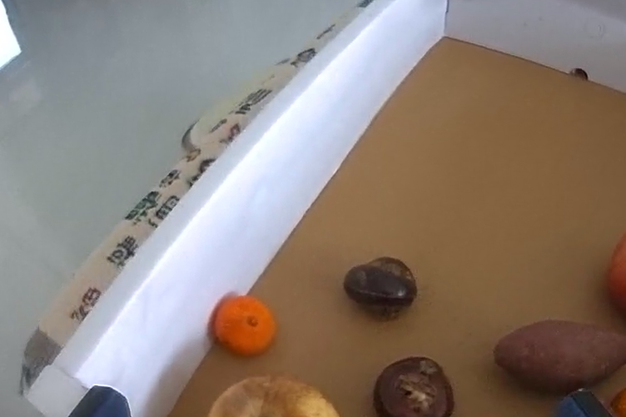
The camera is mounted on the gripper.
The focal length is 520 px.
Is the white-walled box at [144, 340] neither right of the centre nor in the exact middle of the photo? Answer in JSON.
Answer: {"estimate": "yes"}
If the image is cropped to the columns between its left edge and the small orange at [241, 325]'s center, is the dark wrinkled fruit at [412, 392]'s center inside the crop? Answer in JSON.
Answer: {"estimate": "no"}
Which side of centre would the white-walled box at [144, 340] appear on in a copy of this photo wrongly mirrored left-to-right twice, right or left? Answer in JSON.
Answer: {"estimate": "left"}
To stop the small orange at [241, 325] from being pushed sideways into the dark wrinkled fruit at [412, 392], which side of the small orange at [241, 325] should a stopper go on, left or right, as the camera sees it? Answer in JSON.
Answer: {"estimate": "right"}
